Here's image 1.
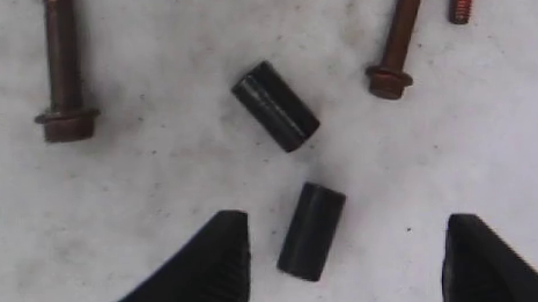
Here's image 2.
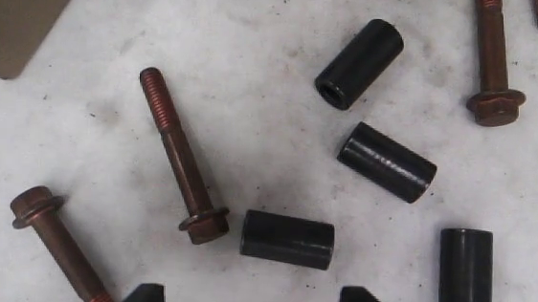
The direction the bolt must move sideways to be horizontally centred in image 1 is left.
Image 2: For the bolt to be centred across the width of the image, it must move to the right.
